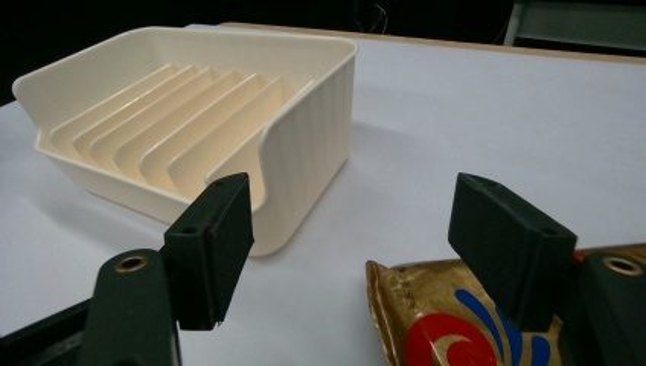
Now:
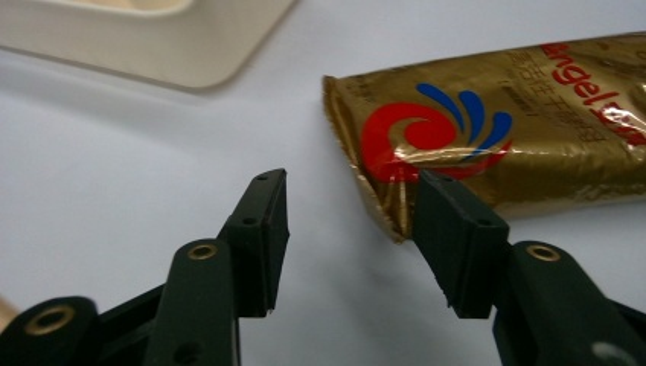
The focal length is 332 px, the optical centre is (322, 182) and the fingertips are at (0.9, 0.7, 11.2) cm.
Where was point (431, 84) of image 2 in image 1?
[469, 291]
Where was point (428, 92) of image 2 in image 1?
[467, 300]
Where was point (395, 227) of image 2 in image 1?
out of view
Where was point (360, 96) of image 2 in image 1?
[403, 298]
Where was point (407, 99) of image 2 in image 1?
[447, 309]
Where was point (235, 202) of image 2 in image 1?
out of view
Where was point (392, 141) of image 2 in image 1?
[435, 360]
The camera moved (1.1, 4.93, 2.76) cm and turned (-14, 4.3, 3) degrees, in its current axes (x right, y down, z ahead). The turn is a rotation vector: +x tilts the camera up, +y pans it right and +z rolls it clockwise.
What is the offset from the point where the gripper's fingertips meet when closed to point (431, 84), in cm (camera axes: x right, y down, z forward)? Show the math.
Same point in image 1: (469, 291)
Lens distortion: small
Corrected for the turn = (469, 291) rotated by (14, -4.3, -3) degrees = (437, 198)
Parallax in y = 198 - 84 = 114 px
Pixels from centre = 198 - 182 = 16 px
Depth = (focal length · move down - pixels from centre · move ahead) / parallax = (332 · 4.93 - 16 · 2.76) / 114 = (1636.76 - 44.16) / 114 = 1592.6 / 114 = 14.0 cm
Right of the camera = (x - centre x) · depth / focal length = (431 - 322) · 14.0 / 332 = 4.6 cm
Down from the camera = (y - centre y) · depth / focal length = (84 - 182) · 14.0 / 332 = -4.1 cm
Offset = (right, down, depth) - fingertips = (4.6, -4.1, 14.0) - (0.9, 0.7, 11.2) = (3.7, -4.8, 2.8) cm
Between the fingers? no
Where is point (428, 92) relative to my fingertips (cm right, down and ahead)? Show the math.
Same point in image 1: (467, 300)
Lens distortion: small
Corrected for the turn = (467, 300) rotated by (14, -4.3, -3) degrees = (435, 206)
Parallax in y = 206 - 92 = 114 px
Pixels from centre = 206 - 182 = 24 px
Depth = (focal length · move down - pixels from centre · move ahead) / parallax = (332 · 4.93 - 24 · 2.76) / 114 = (1636.76 - 66.24) / 114 = 1570.52 / 114 = 13.8 cm
Right of the camera = (x - centre x) · depth / focal length = (428 - 322) · 13.8 / 332 = 4.4 cm
Down from the camera = (y - centre y) · depth / focal length = (92 - 182) · 13.8 / 332 = -3.7 cm
Offset = (right, down, depth) - fingertips = (4.4, -3.7, 13.8) - (0.9, 0.7, 11.2) = (3.5, -4.4, 2.6) cm
Between the fingers? no
